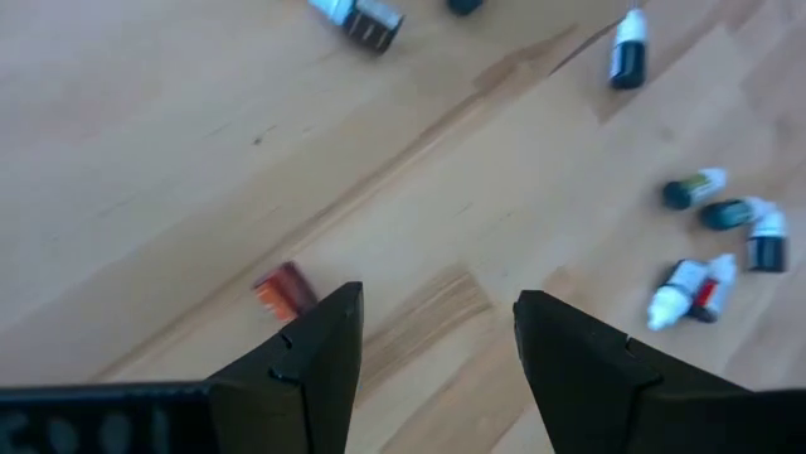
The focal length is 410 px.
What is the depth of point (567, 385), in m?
0.080
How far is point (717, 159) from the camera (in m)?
0.280
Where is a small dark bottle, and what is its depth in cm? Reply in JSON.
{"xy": [627, 64], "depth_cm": 24.0}
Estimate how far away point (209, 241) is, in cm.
16.7
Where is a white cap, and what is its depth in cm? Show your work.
Position in the image: (670, 304)
Opposite edges: (657, 330), (677, 290)
Span in pixels = √((677 - 657)² + (330 - 290)²) = 45 px
Actual span ≈ 2.6 cm
Distance from the camera = focal length × actual span / span in pixels = 410 × 2.6 / 45 = 23.7 cm
